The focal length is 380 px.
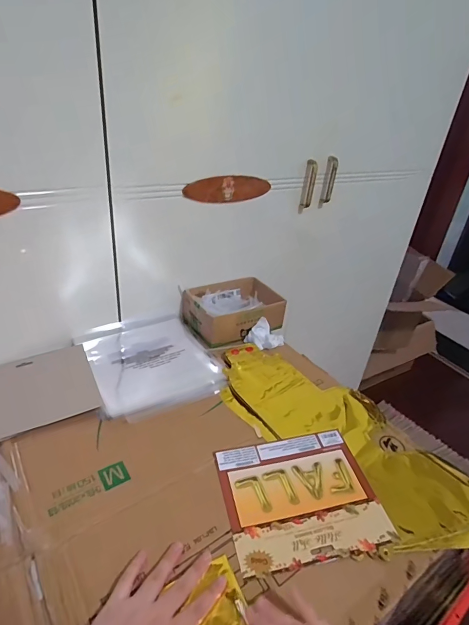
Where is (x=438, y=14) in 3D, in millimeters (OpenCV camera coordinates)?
(484, -707, 895)

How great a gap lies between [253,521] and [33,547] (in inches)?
9.58

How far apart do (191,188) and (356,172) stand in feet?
2.347

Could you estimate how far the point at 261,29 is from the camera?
1.156 meters

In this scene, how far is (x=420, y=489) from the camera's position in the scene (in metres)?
0.511

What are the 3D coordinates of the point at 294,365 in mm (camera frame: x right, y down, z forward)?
(115, 101, 720)

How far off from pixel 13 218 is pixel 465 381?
2210 millimetres

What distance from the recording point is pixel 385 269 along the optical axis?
1.263 metres

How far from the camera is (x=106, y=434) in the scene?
537 millimetres

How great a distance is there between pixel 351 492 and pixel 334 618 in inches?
5.63

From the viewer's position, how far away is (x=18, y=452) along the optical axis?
501 millimetres

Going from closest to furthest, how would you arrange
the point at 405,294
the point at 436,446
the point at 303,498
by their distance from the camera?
the point at 303,498 → the point at 436,446 → the point at 405,294

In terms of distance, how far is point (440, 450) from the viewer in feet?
2.963

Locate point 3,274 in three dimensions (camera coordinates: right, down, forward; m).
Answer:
(-0.369, -0.060, 0.603)

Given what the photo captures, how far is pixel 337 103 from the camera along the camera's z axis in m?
1.155

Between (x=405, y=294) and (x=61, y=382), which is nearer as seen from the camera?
(x=61, y=382)

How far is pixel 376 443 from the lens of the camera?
0.572m

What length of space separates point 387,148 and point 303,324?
728mm

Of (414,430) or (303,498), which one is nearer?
(303,498)

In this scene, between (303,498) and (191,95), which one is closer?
(303,498)

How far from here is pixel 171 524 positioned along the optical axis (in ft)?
1.447

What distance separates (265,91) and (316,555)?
1334mm

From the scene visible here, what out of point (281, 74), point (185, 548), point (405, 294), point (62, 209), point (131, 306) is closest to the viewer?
point (185, 548)
